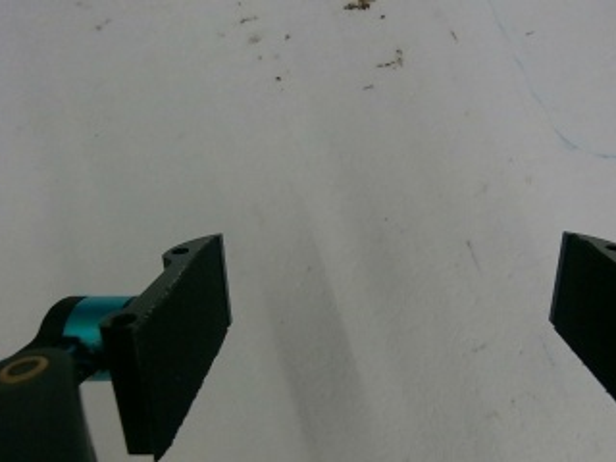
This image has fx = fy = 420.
distance from the point at column 401, row 249 to the point at column 156, row 153, in centimeters? 11
The point at column 570, row 214 is how far from the camera, in centimeters? 18
distance from camera to the point at column 401, row 249, in centimeters? 18
How far back from the lens is the point at column 122, row 264, in centimeters? 18
depth of the point at column 139, row 282
Give it in centimeters. 18
camera to the point at column 593, row 39 distance pls
Give it in centimeters. 20
Estimate how far from the lens the point at column 156, row 153 is. Give it in centimeters. 19
